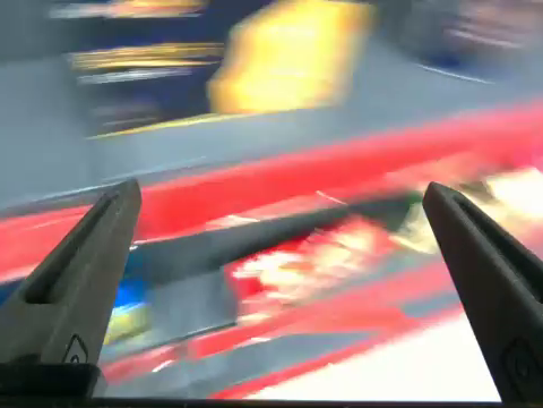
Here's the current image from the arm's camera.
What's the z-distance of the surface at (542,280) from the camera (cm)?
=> Roughly 8.2 cm
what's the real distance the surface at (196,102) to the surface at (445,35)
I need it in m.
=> Roughly 0.192 m
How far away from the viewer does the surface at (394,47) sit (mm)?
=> Roughly 305 mm
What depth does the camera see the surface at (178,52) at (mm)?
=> Roughly 191 mm
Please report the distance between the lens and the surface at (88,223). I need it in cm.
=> Roughly 9.3 cm
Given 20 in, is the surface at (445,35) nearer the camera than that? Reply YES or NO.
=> YES
